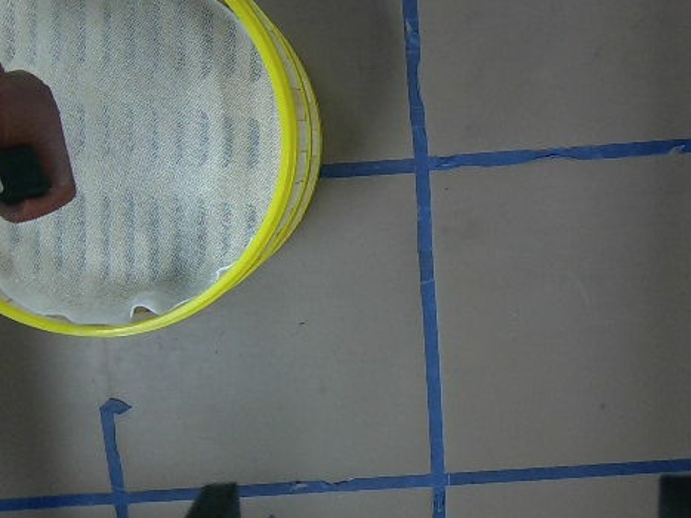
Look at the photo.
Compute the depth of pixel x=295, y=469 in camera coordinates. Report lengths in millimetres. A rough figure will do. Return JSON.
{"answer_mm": 523}

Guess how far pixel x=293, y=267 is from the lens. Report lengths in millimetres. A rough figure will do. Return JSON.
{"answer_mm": 494}

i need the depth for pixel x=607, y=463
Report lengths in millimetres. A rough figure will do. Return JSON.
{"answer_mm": 503}

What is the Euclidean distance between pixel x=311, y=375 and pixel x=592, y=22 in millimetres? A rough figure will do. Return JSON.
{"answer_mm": 313}

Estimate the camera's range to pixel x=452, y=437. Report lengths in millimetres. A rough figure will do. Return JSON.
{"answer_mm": 509}

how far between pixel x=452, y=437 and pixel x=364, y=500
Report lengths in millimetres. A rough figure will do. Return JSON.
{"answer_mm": 83}

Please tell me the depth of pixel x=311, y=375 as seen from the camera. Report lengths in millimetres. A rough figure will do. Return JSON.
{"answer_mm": 508}

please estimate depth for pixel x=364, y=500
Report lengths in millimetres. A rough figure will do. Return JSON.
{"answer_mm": 524}

